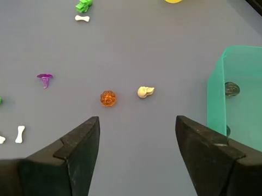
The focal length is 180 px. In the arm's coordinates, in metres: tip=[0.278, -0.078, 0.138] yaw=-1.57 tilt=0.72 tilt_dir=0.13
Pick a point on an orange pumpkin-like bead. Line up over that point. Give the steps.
Orange pumpkin-like bead: at (107, 98)
Going straight down, the gripper lands at: (141, 146)
Offset right in the image ≈ -0.046 m
Offset up in the image ≈ 0.067 m
Image right, in the arm's axes = (cos(yaw), sin(yaw)) = (cos(-1.57), sin(-1.57)) = (0.001, -1.000)
Image up, in the arm's axes = (-sin(yaw), cos(yaw)) = (1.000, 0.001)
Move = offset right × image right + offset up × image up = -0.046 × (0.001, -1.000) + 0.067 × (1.000, 0.001) = (0.067, 0.046) m
Target = tip + move = (0.278, -0.078) + (0.067, 0.046) = (0.345, -0.032) m
Distance to move = √(0.067² + 0.046²) = 0.081 m
Already lined up (within 0.02 m)? 0.081 ≥ 0.02, so no
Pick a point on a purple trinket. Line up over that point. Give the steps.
Purple trinket: at (44, 80)
Going straight down, the gripper lands at: (141, 146)
Offset right in the image ≈ -0.149 m
Offset up in the image ≈ 0.102 m
Image right, in the arm's axes = (cos(yaw), sin(yaw)) = (cos(-1.57), sin(-1.57)) = (0.001, -1.000)
Image up, in the arm's axes = (-sin(yaw), cos(yaw)) = (1.000, 0.001)
Move = offset right × image right + offset up × image up = -0.149 × (0.001, -1.000) + 0.102 × (1.000, 0.001) = (0.102, 0.149) m
Target = tip + move = (0.278, -0.078) + (0.102, 0.149) = (0.380, 0.071) m
Distance to move = √(0.102² + 0.149²) = 0.181 m
Already lined up (within 0.02 m)? 0.181 ≥ 0.02, so no
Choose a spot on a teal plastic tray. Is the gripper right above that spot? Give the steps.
Teal plastic tray: at (252, 98)
Going straight down, the gripper lands at: (141, 146)
Offset right in the image ≈ 0.158 m
Offset up in the image ≈ 0.063 m
Image right, in the arm's axes = (cos(yaw), sin(yaw)) = (cos(-1.57), sin(-1.57)) = (0.001, -1.000)
Image up, in the arm's axes = (-sin(yaw), cos(yaw)) = (1.000, 0.001)
Move = offset right × image right + offset up × image up = 0.158 × (0.001, -1.000) + 0.063 × (1.000, 0.001) = (0.063, -0.158) m
Target = tip + move = (0.278, -0.078) + (0.063, -0.158) = (0.341, -0.236) m
Distance to move = √(0.063² + (-0.158)²) = 0.170 m
Lined up (within 0.02 m)? 0.170 ≥ 0.02, so no
